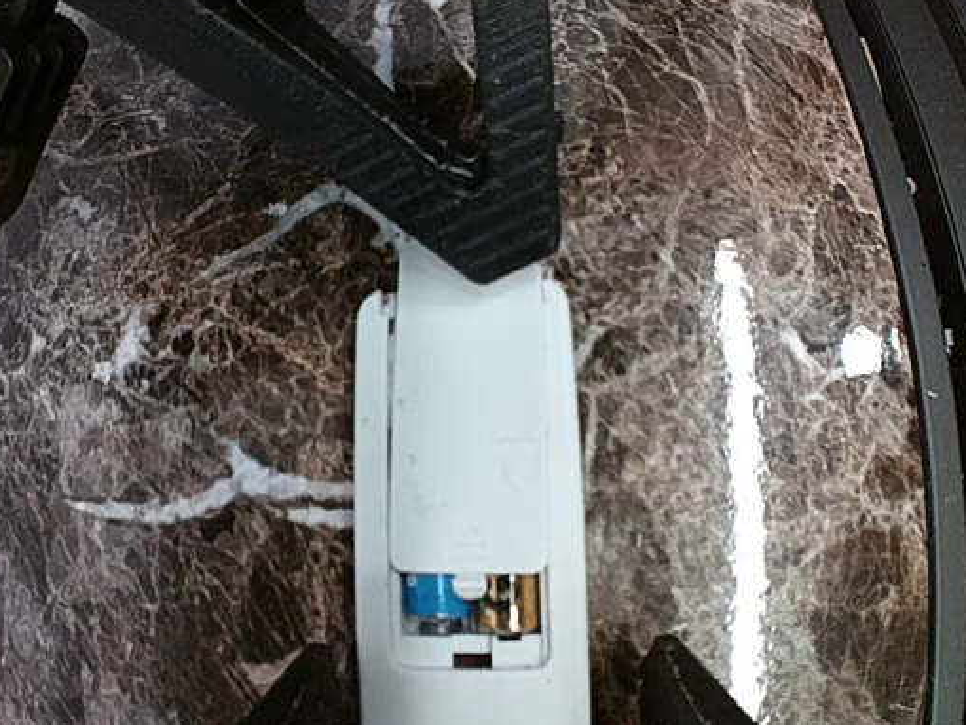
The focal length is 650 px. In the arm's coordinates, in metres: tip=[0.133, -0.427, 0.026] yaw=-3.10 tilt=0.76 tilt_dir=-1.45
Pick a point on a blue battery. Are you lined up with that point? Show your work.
Blue battery: at (431, 598)
Spot straight below the gripper: (493, 672)
Gap right in the image ≈ -0.008 m
Gap up in the image ≈ 0.012 m
Image right, in the arm's axes = (cos(yaw), sin(yaw)) = (cos(-3.10), sin(-3.10)) = (-0.999, -0.042)
Image up, in the arm's axes = (-sin(yaw), cos(yaw)) = (0.042, -0.999)
Move = gap right × image right + gap up × image up = -0.008 × (-0.999, -0.042) + 0.012 × (0.042, -0.999) = (0.008, -0.012) m
Goal = tip + move = (0.133, -0.427) + (0.008, -0.012) = (0.141, -0.439) m
Distance to move = √(0.008² + (-0.012)²) = 0.014 m
Lined up (within 0.02 m)? 0.014 < 0.02, so yes
